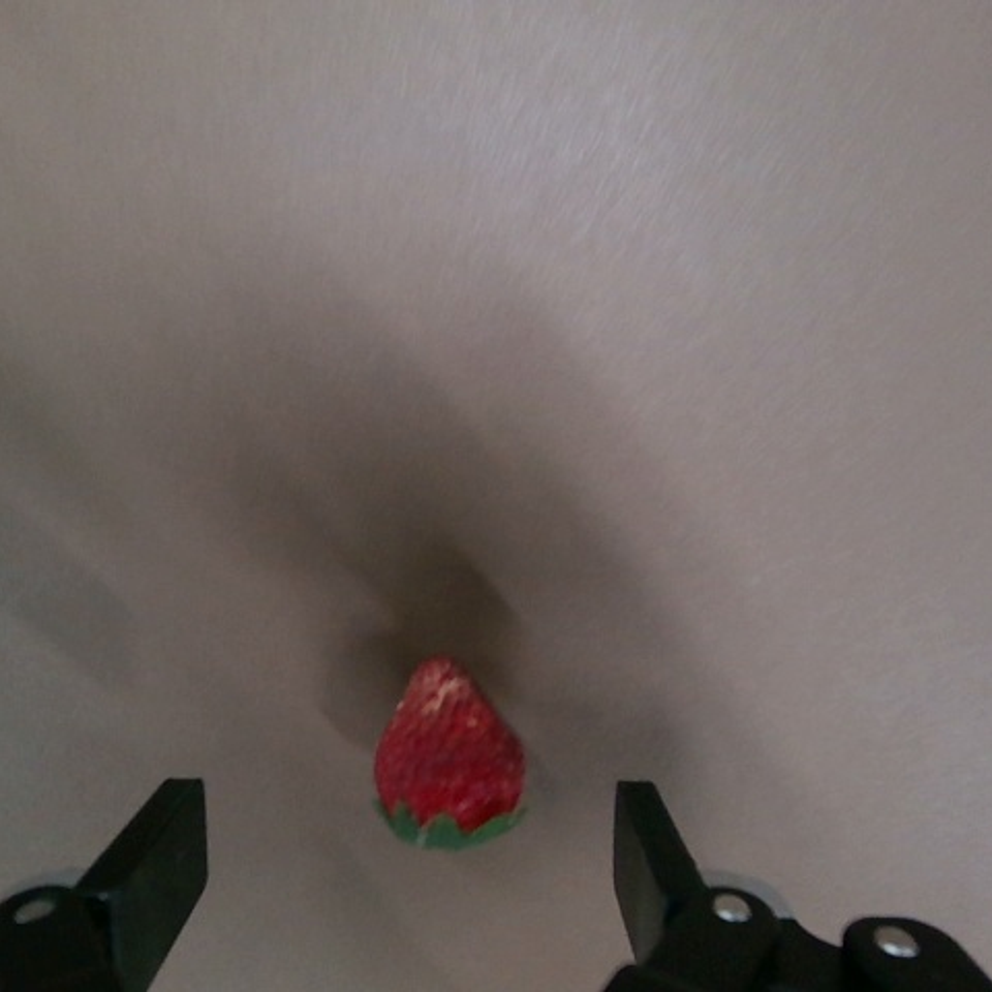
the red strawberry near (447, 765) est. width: 1 inch
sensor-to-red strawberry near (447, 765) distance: 6 inches
